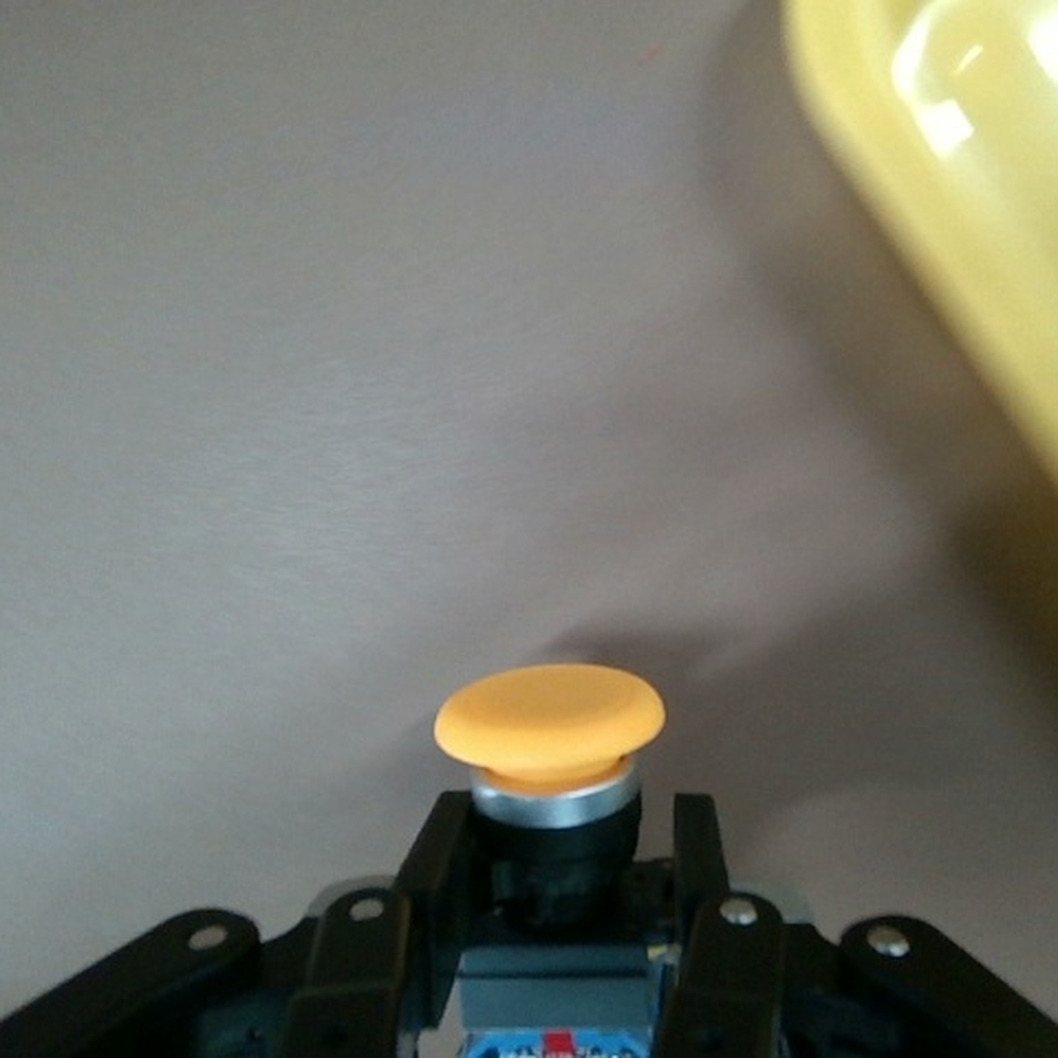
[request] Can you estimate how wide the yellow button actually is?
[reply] Best guess: 37 mm.
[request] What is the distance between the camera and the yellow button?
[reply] Estimated at 137 mm.
